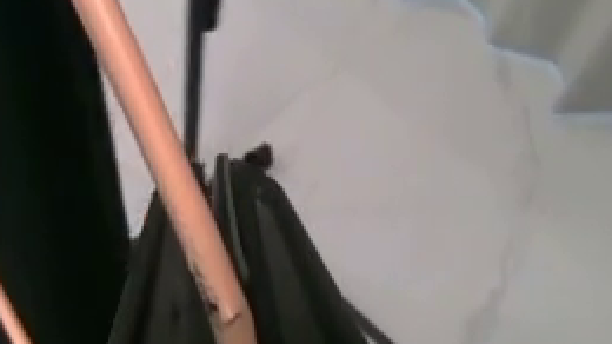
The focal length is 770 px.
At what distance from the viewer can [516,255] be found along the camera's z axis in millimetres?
1403

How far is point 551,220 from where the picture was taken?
145.6 centimetres

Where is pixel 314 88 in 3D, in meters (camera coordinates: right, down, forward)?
(0.009, -0.163, 1.552)

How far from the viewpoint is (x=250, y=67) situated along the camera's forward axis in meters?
1.561

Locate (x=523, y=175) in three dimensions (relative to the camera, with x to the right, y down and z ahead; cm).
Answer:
(38.5, 0.9, 150.2)

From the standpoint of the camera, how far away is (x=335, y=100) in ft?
5.065

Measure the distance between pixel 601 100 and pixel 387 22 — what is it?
0.432m

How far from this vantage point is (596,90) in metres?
1.559

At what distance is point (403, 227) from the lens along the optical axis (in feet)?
4.603

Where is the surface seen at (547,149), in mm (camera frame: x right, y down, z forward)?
(437, -39, 1544)

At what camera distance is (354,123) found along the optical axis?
4.974 feet

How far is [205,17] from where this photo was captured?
0.950 m

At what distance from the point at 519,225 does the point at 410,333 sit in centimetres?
30.2

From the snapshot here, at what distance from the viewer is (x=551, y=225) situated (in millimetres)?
1449
